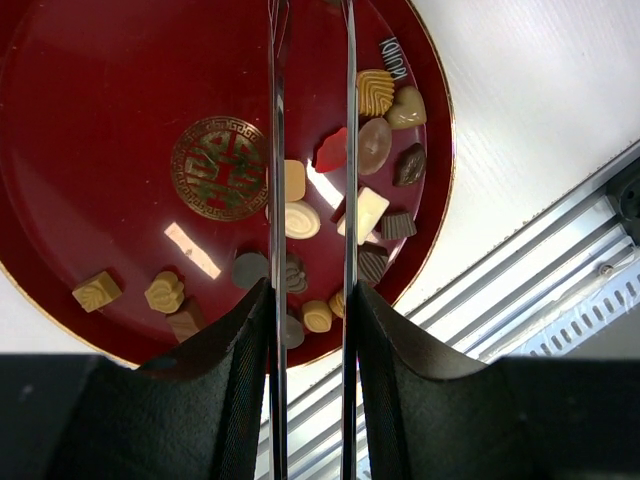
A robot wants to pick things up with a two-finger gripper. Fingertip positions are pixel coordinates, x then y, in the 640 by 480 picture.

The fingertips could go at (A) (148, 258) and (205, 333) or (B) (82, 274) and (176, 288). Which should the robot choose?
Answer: A

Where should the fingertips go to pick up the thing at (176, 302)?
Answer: [[149, 314], [201, 285]]

